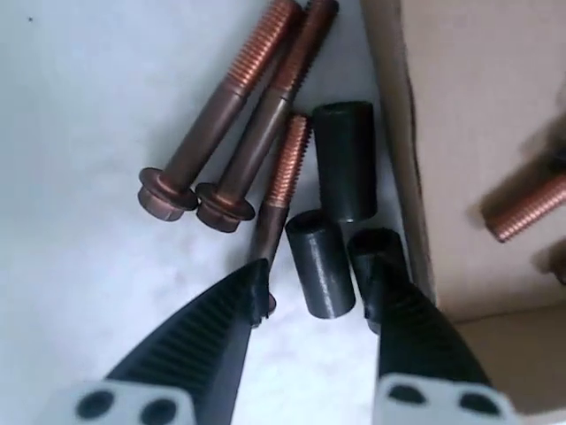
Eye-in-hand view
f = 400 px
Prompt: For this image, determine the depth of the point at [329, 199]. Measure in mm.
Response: 131 mm.

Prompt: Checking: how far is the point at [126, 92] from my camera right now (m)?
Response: 0.132 m.

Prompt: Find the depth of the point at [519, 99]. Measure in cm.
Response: 13.7 cm.

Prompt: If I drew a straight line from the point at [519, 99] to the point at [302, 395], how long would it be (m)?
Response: 0.151 m.

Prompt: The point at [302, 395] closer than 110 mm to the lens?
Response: No.

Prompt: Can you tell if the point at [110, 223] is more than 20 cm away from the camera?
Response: No.

